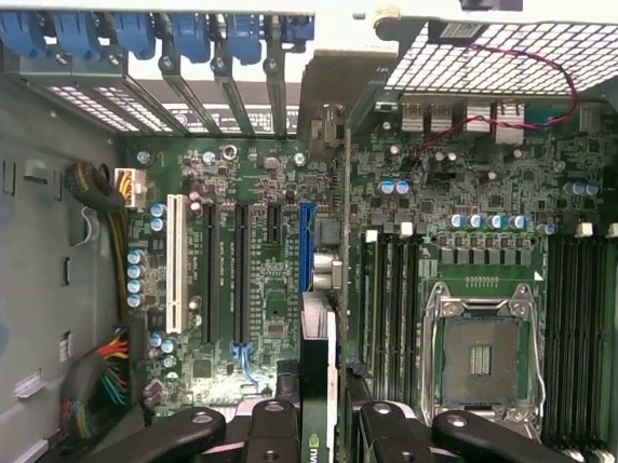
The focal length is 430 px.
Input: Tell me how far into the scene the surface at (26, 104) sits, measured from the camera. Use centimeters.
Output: It's about 17.7 centimeters away.
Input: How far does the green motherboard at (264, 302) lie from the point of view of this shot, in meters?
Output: About 0.273 meters from the camera.
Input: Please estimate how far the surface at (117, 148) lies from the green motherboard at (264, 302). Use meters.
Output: About 0.135 meters apart.
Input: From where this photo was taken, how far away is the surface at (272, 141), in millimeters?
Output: It's roughly 274 millimeters from the lens.
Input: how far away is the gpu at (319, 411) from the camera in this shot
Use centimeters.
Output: The gpu at (319, 411) sits about 12.7 centimeters away.
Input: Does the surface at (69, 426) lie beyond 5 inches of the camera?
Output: Yes
